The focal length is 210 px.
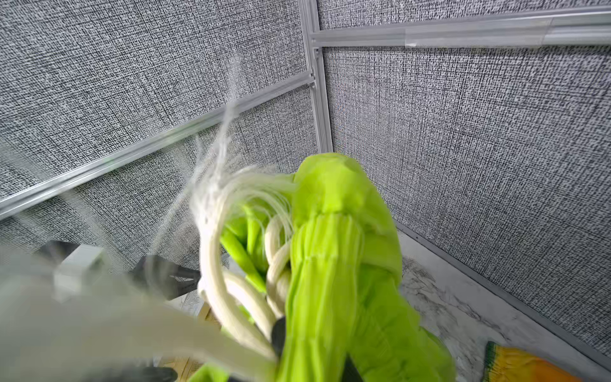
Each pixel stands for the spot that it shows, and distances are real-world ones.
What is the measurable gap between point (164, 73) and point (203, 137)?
0.523ft

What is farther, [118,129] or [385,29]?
[118,129]

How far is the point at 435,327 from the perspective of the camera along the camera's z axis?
1.468 ft

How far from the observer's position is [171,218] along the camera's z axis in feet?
2.032

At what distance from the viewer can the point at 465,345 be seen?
41.6cm

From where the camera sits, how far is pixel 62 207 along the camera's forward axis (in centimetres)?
47.3

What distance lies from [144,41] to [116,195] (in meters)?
0.336

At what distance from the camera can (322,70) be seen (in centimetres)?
66.0

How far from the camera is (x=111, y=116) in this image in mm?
456

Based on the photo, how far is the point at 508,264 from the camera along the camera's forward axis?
0.451 metres

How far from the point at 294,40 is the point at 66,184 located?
2.071 ft

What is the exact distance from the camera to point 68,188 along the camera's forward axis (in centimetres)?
45.6

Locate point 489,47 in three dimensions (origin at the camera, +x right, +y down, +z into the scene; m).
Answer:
(0.300, -0.198, 0.333)

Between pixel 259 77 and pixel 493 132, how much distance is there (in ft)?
1.747

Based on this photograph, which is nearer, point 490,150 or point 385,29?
point 490,150

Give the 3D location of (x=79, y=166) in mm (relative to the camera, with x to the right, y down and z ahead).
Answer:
(-469, -35, 461)

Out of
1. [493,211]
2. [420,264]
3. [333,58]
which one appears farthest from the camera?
[333,58]
